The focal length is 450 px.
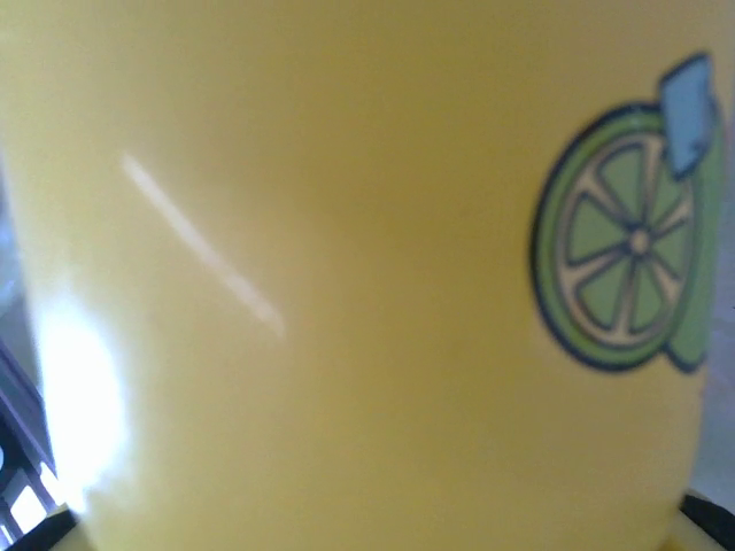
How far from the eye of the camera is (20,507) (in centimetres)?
27.1

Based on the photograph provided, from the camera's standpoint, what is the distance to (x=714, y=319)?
0.159 metres

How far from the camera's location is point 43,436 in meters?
0.278

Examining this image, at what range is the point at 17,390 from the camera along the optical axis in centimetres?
29.5

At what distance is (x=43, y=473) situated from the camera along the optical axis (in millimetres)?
270
